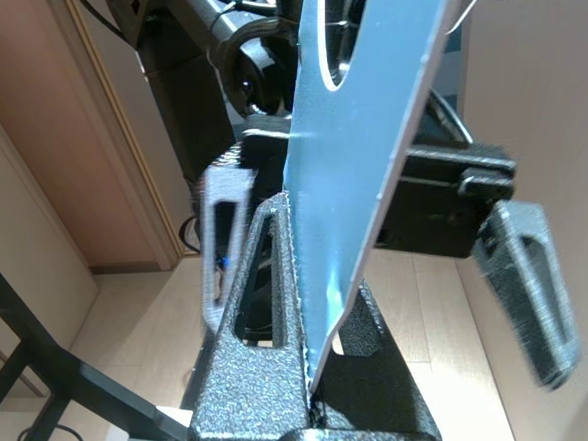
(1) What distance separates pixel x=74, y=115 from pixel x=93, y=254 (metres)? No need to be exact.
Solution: The distance is about 0.51 metres.
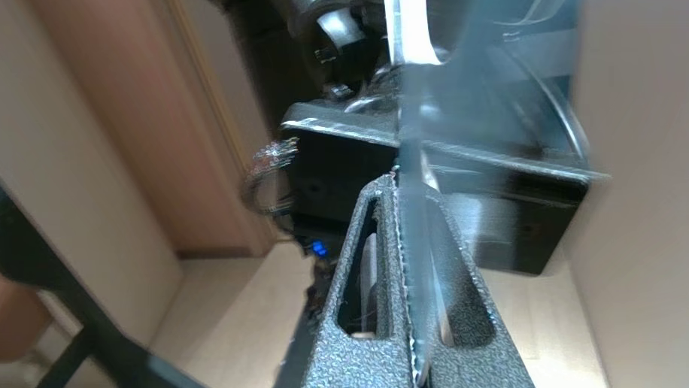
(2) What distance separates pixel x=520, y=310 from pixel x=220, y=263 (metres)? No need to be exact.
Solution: The distance is about 0.91 metres.
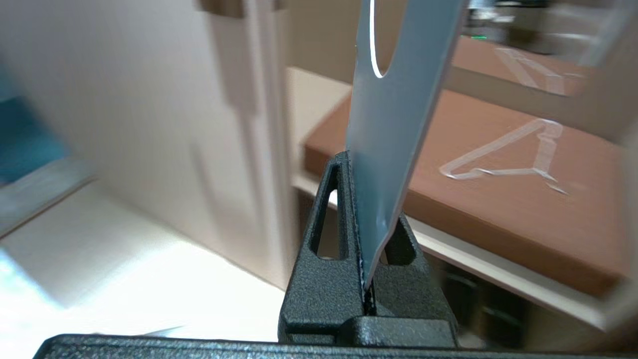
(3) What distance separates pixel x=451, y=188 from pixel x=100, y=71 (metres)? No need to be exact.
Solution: The distance is about 0.81 metres.
